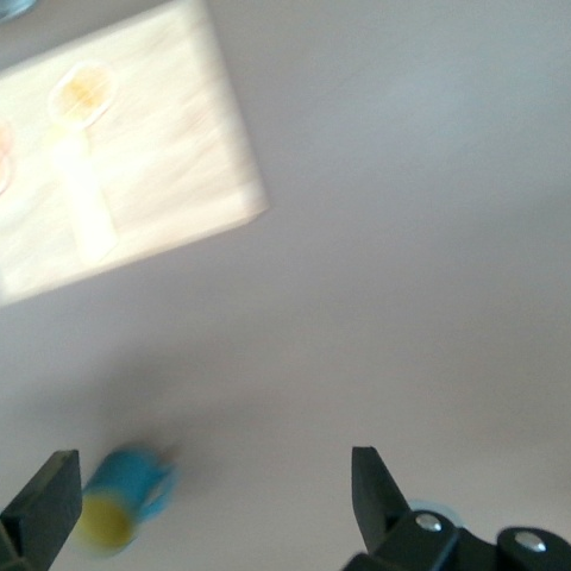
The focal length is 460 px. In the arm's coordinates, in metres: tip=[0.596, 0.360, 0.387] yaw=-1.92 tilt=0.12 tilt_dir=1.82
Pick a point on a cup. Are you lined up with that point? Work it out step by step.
Cup: pixel (129, 490)
Where the gripper would land: (267, 278)
Gap right in the image ~ -0.154 m
Gap up in the image ~ -0.231 m
Image right, in the arm's axes = (cos(yaw), sin(yaw)) = (cos(-1.92), sin(-1.92)) = (-0.342, -0.940)
Image up, in the arm's axes = (-sin(yaw), cos(yaw)) = (0.940, -0.342)
Move = gap right * image right + gap up * image up = -0.154 * (-0.342, -0.940) + (-0.231) * (0.940, -0.342) = (-0.164, 0.224) m
Goal = tip + move = (0.596, 0.360) + (-0.164, 0.224) = (0.432, 0.584) m
Length of the move = sqrt((-0.164)**2 + 0.224**2) = 0.278 m
Lined up (within 0.02 m)? 0.278 >= 0.02, so no
